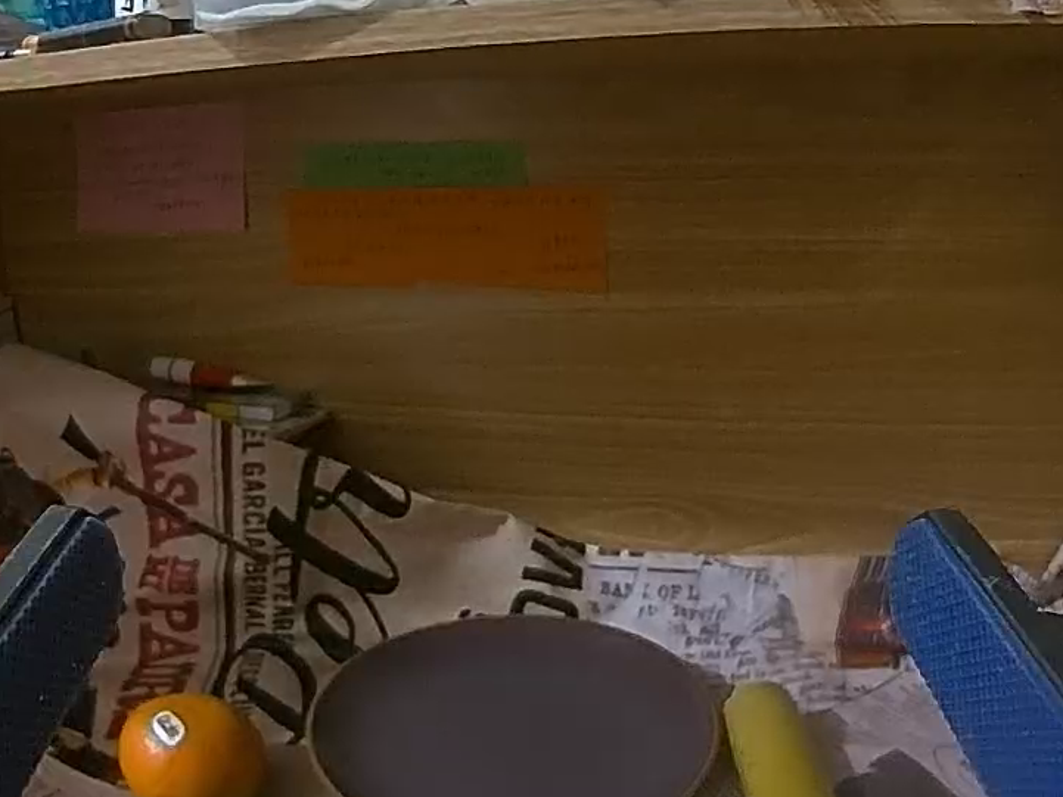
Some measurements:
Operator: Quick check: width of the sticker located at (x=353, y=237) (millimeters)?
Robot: 60 mm
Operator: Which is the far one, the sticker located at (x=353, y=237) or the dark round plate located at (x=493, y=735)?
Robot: the sticker
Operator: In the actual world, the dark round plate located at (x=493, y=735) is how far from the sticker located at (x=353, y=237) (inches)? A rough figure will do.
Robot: 12 in
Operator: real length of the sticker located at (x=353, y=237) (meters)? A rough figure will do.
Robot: 0.21 m
